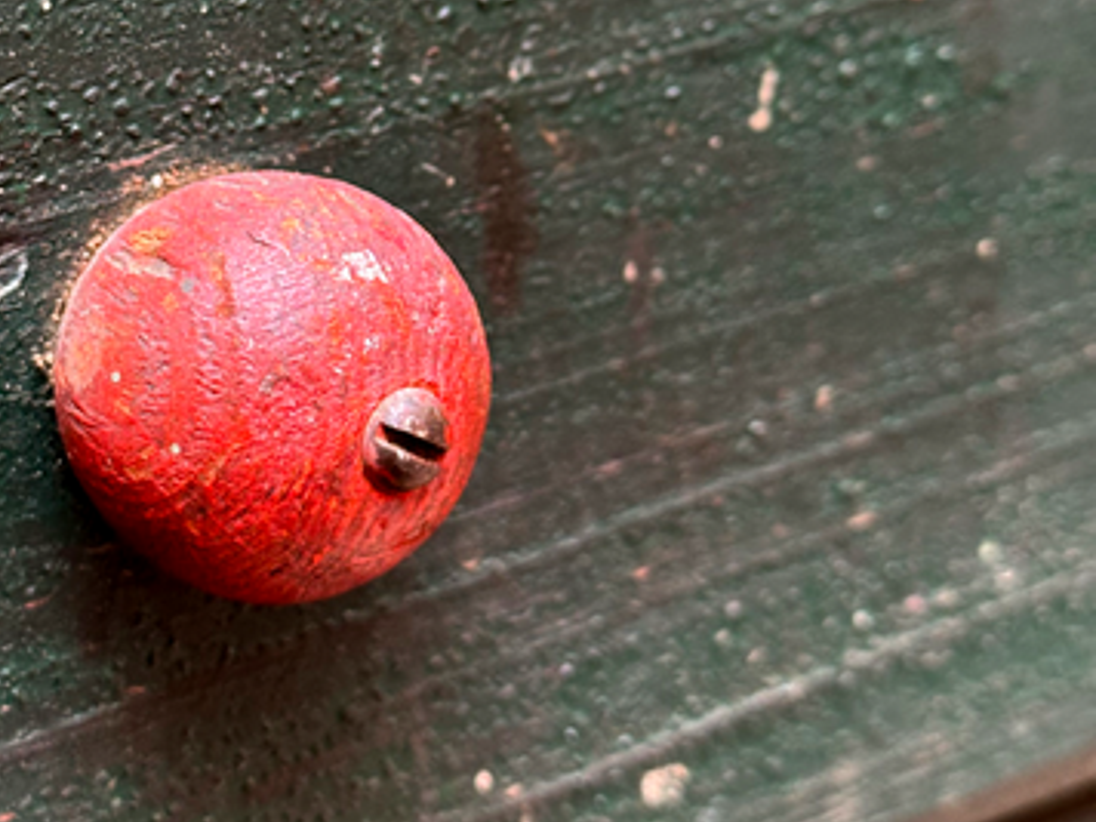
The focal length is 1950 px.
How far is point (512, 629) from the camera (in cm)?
19.7
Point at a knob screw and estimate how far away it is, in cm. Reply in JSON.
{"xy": [407, 438], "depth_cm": 15.2}
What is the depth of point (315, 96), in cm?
18.0
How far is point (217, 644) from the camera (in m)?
0.184
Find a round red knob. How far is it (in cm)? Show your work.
Pixel: (272, 386)
Endpoints: (81, 275), (457, 494)
Size in the image = sqrt((457 - 81)^2 + (494 - 275)^2) = 435 px
True size: about 3.5 cm
Depth = focal length * true size / size in the image = 1950 * 3.5 / 435 = 15.7 cm
